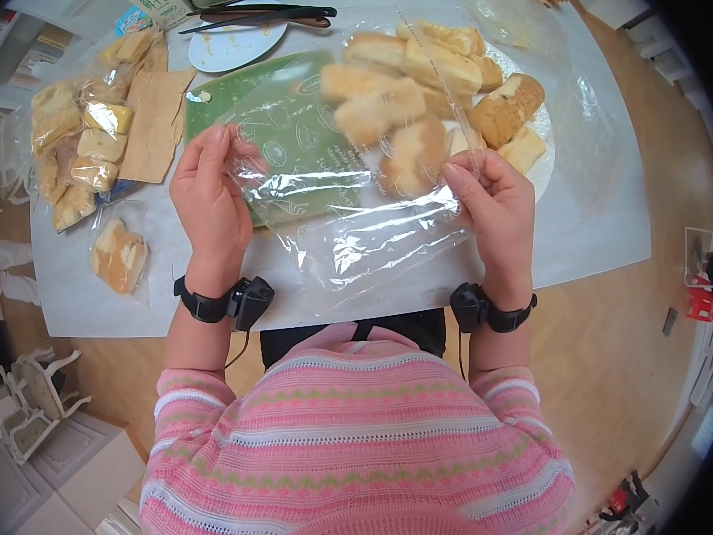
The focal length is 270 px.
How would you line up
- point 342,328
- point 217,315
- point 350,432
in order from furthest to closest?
point 342,328
point 217,315
point 350,432

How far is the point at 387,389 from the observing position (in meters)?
0.223

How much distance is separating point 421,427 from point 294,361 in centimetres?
13.4

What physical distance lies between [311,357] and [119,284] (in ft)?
1.168

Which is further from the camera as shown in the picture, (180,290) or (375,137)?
(375,137)

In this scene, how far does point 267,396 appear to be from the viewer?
0.703 ft

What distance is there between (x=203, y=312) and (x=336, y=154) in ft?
0.656

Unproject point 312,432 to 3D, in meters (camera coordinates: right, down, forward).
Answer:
(-0.032, 0.128, 0.182)

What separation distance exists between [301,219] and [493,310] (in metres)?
0.225

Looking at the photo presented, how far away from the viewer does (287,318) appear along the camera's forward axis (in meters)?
0.360

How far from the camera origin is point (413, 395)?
217 millimetres

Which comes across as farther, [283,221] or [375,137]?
[375,137]

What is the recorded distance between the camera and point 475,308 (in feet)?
0.901

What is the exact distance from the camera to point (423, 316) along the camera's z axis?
1.772ft

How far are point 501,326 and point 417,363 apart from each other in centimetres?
11.2

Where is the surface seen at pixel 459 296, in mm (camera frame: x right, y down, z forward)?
(112, 30, 279)

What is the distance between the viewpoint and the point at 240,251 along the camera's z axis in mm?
236

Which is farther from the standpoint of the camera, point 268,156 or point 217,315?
point 217,315

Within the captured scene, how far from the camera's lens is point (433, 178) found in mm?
218

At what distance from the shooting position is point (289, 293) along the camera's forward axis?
13.94 inches

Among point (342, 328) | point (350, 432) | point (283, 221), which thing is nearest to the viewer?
point (350, 432)

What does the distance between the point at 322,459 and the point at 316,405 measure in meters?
0.052

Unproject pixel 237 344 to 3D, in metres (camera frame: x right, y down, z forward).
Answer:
(-0.518, 0.341, 1.090)
